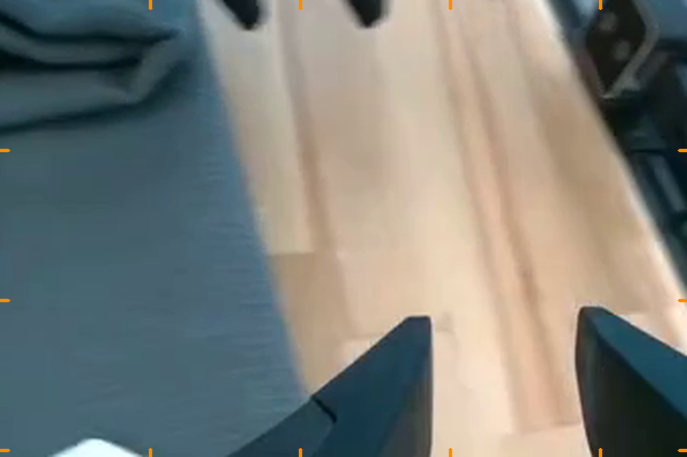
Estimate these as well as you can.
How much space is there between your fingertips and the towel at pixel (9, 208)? 6.6 inches
